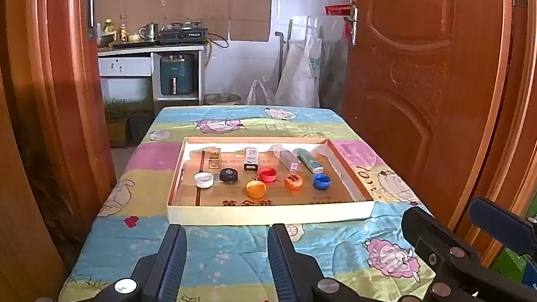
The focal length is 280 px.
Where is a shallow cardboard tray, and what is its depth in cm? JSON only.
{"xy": [269, 215], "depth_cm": 37.6}
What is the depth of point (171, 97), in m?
1.954
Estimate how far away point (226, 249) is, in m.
0.342
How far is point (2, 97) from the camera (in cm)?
19.7
